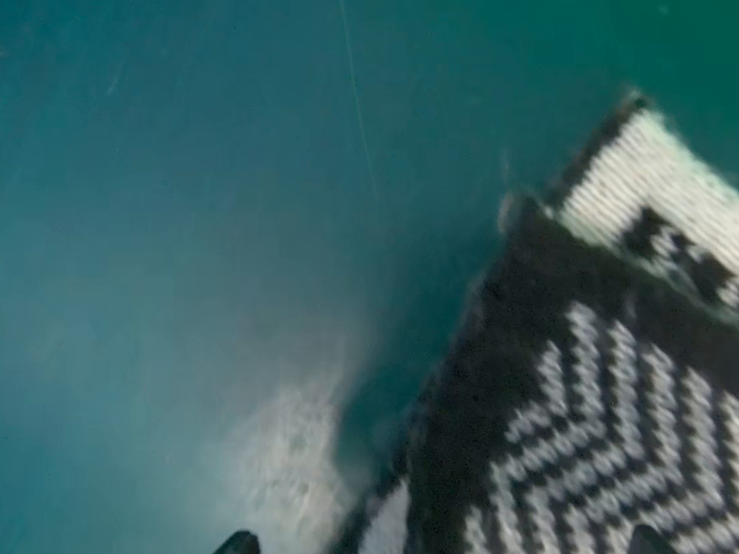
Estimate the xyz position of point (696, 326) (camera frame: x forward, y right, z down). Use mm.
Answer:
(98, 80, 11)

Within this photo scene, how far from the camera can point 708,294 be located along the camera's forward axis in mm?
98

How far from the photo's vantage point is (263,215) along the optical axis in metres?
0.125

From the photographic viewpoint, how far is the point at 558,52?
104mm

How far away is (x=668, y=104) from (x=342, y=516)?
0.433ft

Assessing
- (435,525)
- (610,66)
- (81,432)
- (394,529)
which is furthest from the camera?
(81,432)

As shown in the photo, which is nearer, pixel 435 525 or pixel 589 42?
pixel 435 525

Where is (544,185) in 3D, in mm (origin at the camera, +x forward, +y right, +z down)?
(107, 45, -21)

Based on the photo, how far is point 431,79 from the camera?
11.2 cm

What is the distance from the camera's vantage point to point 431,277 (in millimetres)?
115

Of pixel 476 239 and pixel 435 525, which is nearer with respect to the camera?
pixel 435 525

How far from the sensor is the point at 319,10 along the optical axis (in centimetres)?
11.8

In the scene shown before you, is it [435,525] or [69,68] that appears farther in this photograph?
[69,68]

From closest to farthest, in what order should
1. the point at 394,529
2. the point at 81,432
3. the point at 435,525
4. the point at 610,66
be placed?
1. the point at 435,525
2. the point at 610,66
3. the point at 394,529
4. the point at 81,432

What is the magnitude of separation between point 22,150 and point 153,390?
72mm

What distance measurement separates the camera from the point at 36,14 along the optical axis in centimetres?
13.7

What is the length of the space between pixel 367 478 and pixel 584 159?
9.7cm

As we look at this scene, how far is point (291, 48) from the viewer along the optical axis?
0.120 m

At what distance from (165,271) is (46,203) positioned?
0.128 feet

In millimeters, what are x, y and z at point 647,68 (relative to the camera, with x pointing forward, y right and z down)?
(99, 68, -48)

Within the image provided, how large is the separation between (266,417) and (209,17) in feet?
0.331

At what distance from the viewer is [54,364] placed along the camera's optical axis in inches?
5.67

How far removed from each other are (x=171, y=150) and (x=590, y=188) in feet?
0.364
